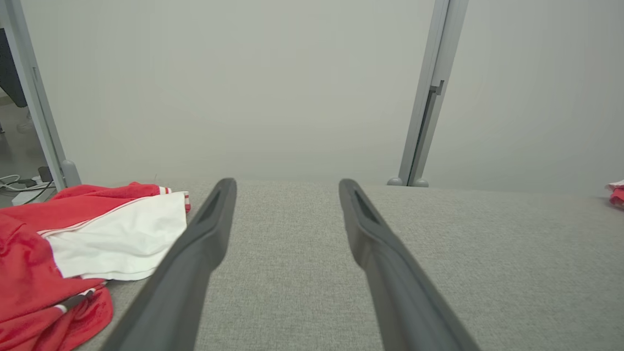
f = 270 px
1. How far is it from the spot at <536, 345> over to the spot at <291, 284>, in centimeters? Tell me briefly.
The distance of the spot at <536, 345> from the spot at <291, 284> is about 19.7 cm.
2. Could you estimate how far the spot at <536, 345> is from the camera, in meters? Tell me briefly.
In camera coordinates, the spot at <536, 345> has a depth of 0.210 m.
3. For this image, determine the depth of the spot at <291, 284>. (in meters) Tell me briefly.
From the lens, the spot at <291, 284> is about 0.249 m away.
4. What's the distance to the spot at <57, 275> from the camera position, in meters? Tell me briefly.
The spot at <57, 275> lies at roughly 0.207 m from the camera.
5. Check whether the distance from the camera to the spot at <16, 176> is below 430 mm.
No.
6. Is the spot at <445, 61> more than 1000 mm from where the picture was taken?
No.
